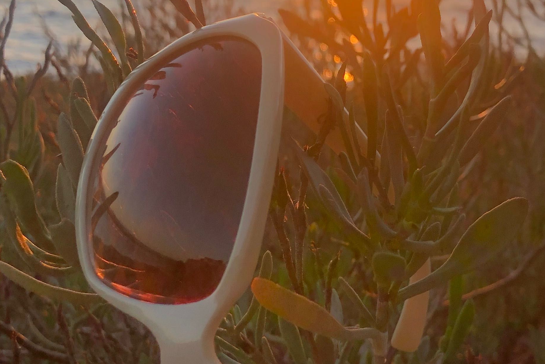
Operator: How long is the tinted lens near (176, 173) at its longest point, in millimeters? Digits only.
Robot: 65
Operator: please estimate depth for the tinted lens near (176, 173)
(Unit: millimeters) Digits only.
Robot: 248
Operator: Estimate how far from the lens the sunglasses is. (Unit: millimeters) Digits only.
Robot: 238
